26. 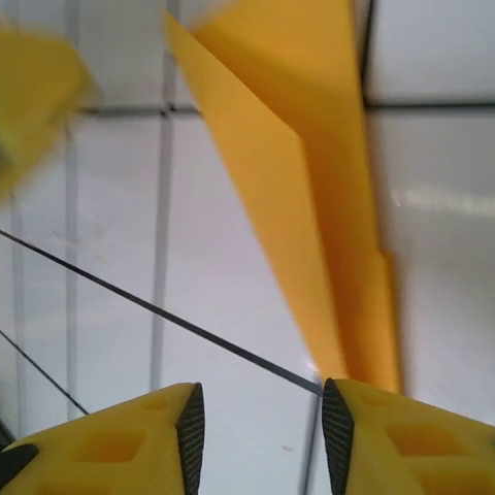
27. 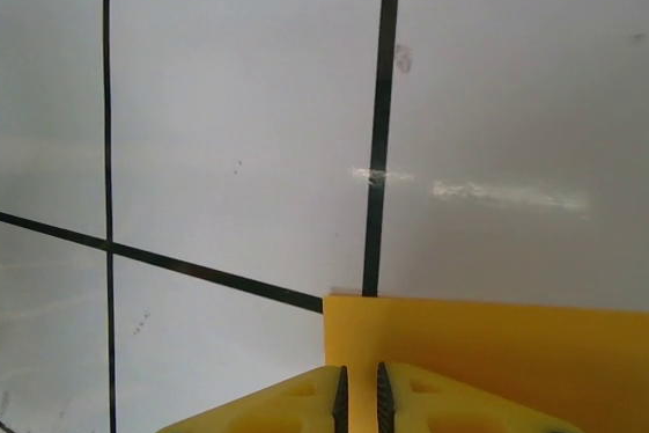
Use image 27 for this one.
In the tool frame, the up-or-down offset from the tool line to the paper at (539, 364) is 0.4 in up.
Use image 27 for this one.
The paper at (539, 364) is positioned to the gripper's right.
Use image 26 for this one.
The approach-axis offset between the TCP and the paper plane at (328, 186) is 2.6 in.
